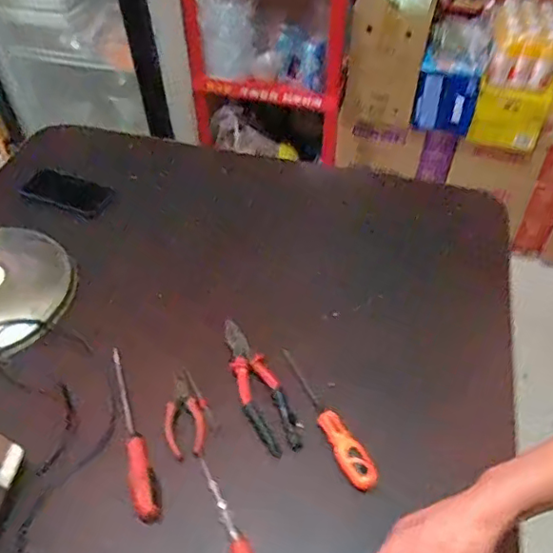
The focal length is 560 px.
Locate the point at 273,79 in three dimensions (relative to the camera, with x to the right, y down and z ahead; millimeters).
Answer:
(-7, -563, 1595)

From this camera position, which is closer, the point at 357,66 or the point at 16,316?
the point at 16,316

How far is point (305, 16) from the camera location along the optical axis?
144.3 cm

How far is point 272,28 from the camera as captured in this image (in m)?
1.491

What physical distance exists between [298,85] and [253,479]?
117.6 centimetres

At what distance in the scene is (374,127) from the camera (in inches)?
63.95

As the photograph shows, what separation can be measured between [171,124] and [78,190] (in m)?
0.683

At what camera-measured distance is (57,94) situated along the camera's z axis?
1692mm

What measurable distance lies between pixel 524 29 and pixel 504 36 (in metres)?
0.083

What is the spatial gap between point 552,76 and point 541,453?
1282mm

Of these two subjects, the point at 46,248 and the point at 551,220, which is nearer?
the point at 46,248

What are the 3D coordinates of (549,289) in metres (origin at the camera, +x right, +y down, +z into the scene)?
(0.733, 0.035, 1.477)

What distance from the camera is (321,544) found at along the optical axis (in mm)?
648

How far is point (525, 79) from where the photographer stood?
4.703ft

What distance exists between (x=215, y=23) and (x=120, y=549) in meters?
1.294

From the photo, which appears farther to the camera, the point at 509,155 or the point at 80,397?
the point at 509,155

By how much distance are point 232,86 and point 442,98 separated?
596 mm

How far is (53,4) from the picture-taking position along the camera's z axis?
1467mm

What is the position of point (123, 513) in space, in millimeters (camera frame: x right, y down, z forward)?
(-178, 277, 673)

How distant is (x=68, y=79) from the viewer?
5.429ft

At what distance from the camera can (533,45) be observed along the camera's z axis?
127.5 cm

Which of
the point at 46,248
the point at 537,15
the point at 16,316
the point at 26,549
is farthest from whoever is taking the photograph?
the point at 537,15

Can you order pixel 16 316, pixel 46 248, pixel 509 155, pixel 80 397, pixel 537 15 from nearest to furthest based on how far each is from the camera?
1. pixel 80 397
2. pixel 16 316
3. pixel 46 248
4. pixel 537 15
5. pixel 509 155
